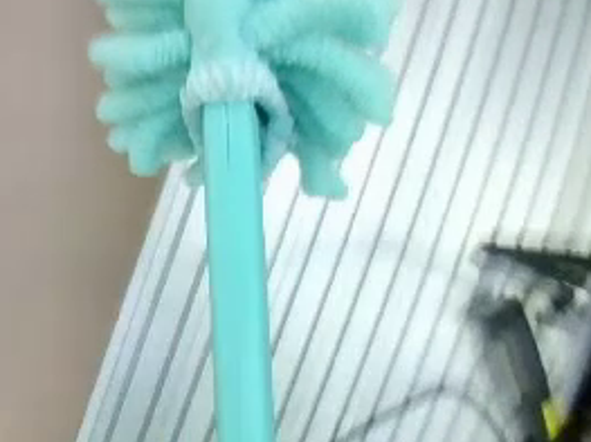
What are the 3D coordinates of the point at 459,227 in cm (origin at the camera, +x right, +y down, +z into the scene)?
(16.3, 0.4, 80.0)

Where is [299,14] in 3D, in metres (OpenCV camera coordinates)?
(0.001, -0.034, 0.131)

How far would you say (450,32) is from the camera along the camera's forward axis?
2.606 feet

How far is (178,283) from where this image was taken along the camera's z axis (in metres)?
0.716

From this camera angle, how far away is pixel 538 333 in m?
0.831

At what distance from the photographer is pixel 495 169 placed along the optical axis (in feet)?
2.664

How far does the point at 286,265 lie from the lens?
2.447 ft

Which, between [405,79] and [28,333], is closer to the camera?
[28,333]

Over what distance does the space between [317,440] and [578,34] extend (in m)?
0.509

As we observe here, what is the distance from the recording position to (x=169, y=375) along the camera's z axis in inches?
28.14

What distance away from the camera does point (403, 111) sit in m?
0.780

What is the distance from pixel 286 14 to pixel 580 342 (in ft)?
2.638

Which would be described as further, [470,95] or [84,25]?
[470,95]

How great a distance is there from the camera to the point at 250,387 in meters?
0.130

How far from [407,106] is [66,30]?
1.163 feet

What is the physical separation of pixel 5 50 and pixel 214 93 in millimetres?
457

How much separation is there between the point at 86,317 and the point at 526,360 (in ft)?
1.460

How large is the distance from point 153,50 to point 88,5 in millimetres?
452

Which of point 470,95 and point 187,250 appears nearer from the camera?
point 187,250

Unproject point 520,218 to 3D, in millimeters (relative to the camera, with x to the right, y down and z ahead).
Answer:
(231, -6, 821)

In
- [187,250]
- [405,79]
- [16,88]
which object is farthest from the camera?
[405,79]

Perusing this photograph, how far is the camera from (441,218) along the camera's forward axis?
0.794 m

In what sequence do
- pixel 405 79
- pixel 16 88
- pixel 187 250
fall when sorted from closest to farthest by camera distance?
pixel 16 88, pixel 187 250, pixel 405 79
